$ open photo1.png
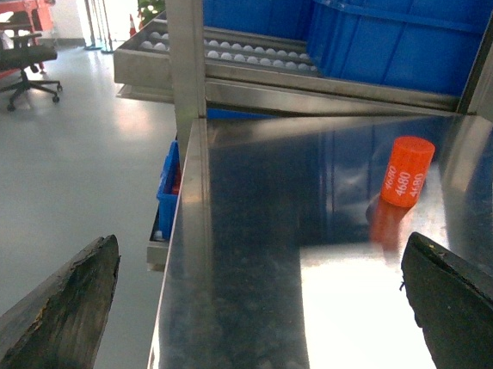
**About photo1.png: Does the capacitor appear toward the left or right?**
Right.

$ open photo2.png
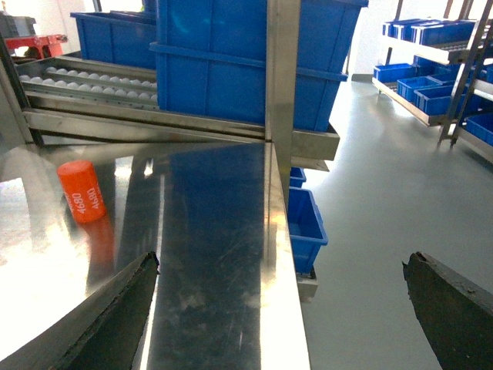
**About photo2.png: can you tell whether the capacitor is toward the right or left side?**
Left.

